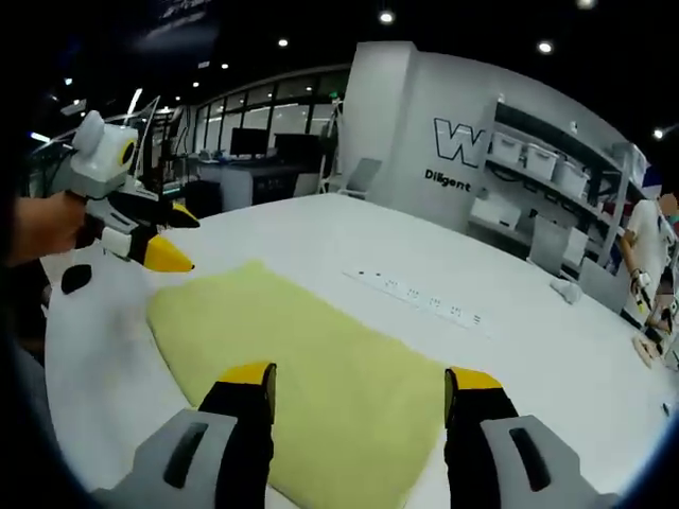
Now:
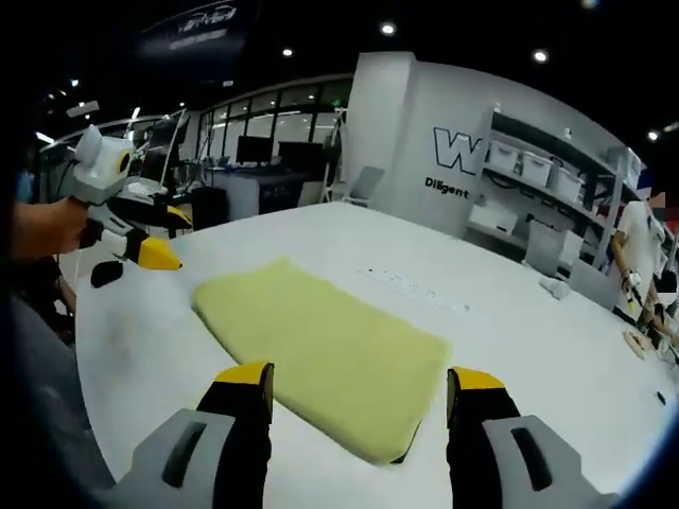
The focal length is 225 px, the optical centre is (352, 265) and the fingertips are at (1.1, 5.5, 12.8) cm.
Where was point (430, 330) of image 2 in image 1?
[429, 353]
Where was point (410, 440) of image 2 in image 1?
out of view
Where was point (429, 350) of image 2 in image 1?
[430, 382]
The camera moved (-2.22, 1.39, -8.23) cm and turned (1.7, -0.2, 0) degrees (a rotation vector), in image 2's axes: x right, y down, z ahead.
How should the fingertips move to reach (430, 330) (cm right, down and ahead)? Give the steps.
Match in image 1: (429, 353)
Lens distortion: too large to triangulate
Depth by eye ≈ 34.5 cm
Right of the camera ≈ 12.9 cm
Down from the camera ≈ 10.7 cm
Offset = (right, down, depth) − fingertips = (12.9, 10.7, 34.5) − (1.1, 5.5, 12.8) = (11.8, 5.2, 21.7) cm
Between the fingers? no
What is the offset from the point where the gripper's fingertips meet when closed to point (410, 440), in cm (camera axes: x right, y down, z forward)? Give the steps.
Match in image 1: out of view, so can't triangulate
Depth by eye ≈ 15.5 cm
Right of the camera ≈ 5.3 cm
Down from the camera ≈ 16.1 cm
Offset = (right, down, depth) − fingertips = (5.3, 16.1, 15.5) − (1.1, 5.5, 12.8) = (4.2, 10.6, 2.7) cm
Between the fingers? no
